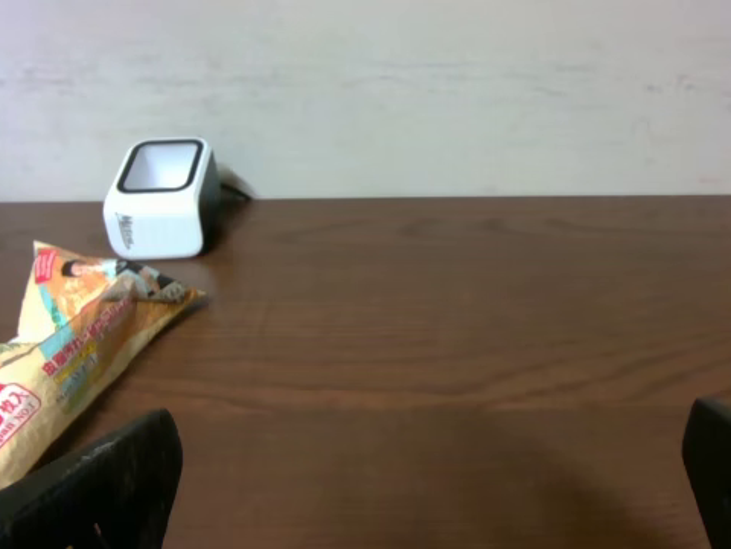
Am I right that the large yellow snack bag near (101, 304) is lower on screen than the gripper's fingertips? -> no
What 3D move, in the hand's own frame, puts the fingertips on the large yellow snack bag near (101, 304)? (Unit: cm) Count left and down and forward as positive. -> [+21.9, +8.6, +21.8]
